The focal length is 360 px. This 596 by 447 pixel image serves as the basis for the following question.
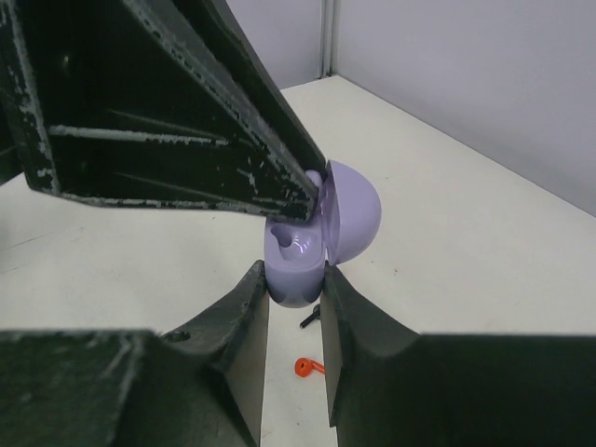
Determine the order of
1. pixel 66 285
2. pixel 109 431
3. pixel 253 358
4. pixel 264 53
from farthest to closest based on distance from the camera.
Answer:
pixel 264 53
pixel 66 285
pixel 253 358
pixel 109 431

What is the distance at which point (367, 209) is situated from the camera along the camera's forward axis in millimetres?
114

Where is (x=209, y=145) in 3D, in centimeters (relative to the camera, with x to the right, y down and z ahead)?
(-2.6, -2.4, 10.7)

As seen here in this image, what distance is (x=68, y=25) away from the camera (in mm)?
90

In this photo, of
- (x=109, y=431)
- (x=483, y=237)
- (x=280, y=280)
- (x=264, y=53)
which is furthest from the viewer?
(x=264, y=53)

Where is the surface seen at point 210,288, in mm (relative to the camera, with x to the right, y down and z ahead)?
(-95, 67, 390)

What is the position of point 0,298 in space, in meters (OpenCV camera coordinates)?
(-0.315, 0.076, 0.378)

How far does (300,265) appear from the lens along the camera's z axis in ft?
0.37

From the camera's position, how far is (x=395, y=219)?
1.550ft

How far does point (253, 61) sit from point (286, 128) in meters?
0.02

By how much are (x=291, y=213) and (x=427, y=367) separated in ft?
0.28

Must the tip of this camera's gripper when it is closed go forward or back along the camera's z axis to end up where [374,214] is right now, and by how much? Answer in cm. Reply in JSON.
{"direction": "back", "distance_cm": 3.5}

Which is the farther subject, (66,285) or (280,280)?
(66,285)

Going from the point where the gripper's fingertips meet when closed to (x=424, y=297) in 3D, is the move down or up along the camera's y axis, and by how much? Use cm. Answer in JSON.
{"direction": "down", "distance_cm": 5.8}

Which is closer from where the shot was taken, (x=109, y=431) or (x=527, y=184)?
(x=109, y=431)

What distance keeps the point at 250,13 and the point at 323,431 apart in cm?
73.2

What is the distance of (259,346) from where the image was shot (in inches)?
4.04

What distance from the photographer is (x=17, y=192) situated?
1.653 ft

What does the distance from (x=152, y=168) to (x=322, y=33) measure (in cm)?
82.4

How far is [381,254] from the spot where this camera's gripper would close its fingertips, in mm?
295

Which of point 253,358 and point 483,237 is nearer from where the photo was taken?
point 253,358

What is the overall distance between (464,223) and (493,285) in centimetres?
9.8

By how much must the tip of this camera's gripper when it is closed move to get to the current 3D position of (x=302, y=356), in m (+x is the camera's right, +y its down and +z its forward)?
(0.004, 0.103, 0.186)

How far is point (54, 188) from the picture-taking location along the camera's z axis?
0.343 ft

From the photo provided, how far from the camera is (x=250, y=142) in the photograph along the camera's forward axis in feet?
0.35

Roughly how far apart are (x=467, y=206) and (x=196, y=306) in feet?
1.22

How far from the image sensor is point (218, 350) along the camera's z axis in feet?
0.20
